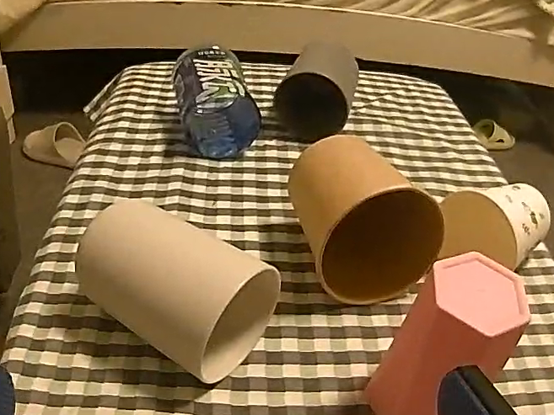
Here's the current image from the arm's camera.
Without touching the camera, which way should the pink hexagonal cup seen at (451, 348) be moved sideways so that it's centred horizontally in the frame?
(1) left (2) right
1

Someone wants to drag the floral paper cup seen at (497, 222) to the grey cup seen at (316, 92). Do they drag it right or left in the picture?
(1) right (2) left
2

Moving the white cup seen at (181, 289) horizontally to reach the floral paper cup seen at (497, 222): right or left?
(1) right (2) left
1

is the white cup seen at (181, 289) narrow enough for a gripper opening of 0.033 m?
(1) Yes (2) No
2

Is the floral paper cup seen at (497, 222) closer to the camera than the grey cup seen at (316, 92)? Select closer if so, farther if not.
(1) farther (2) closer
2

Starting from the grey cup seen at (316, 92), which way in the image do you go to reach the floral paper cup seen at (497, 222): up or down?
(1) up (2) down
2

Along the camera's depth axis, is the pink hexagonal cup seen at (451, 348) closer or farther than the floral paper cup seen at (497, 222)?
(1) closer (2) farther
1

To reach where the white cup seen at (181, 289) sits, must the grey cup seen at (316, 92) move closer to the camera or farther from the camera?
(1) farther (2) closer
2

